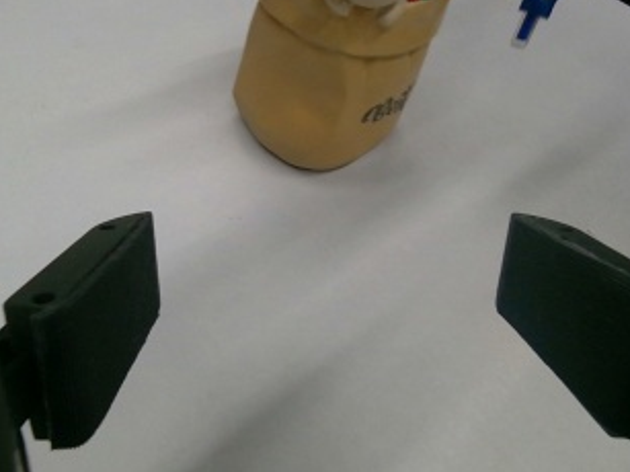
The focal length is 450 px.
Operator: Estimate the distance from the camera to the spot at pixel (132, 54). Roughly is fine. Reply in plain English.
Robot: The distance from the camera to the spot at pixel (132, 54) is 23 cm.
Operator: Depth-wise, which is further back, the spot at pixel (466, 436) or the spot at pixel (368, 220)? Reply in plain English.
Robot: Of the spot at pixel (466, 436) and the spot at pixel (368, 220), the camera is farther from the spot at pixel (368, 220).
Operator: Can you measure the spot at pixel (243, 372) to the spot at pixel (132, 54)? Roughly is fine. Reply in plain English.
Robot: In the real scene, the spot at pixel (243, 372) and the spot at pixel (132, 54) are separated by 18 cm, point to point.
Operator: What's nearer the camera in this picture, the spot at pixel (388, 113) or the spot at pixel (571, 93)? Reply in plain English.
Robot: The nearer to the camera, of the spot at pixel (388, 113) and the spot at pixel (571, 93), is the spot at pixel (388, 113).
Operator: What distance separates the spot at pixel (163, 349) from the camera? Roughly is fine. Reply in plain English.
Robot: The image puts the spot at pixel (163, 349) at a depth of 15 cm.
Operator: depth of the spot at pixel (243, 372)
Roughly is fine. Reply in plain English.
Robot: The spot at pixel (243, 372) has a depth from the camera of 15 cm.
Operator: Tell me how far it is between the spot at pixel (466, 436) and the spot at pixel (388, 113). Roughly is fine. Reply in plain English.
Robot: In the real scene, the spot at pixel (466, 436) and the spot at pixel (388, 113) are separated by 13 cm, point to point.
